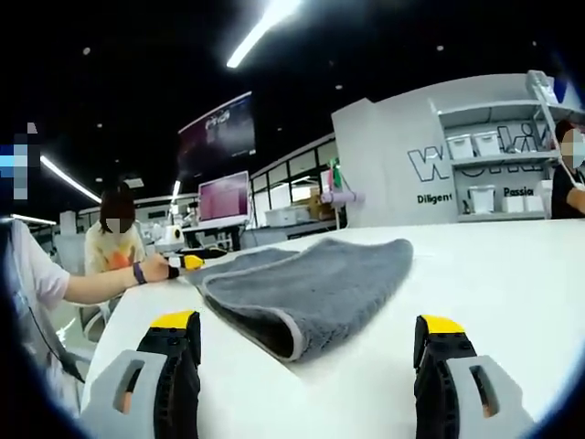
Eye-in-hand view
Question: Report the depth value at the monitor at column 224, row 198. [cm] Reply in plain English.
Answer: Estimated at 96.2 centimetres.

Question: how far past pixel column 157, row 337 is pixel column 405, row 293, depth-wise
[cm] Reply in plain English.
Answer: 16.0 centimetres more distance.

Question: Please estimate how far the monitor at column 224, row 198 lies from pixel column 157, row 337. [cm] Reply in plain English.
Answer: approx 98.7 centimetres

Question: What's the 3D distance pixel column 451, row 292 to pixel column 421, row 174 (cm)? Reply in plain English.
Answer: 262.7 centimetres

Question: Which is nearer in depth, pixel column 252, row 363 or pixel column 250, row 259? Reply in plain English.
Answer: Pixel column 252, row 363 sits closer.

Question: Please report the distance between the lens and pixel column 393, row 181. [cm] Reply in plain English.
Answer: I'd say 254.0 centimetres.

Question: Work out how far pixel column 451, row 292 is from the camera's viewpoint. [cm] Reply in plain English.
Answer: Around 18.9 centimetres.

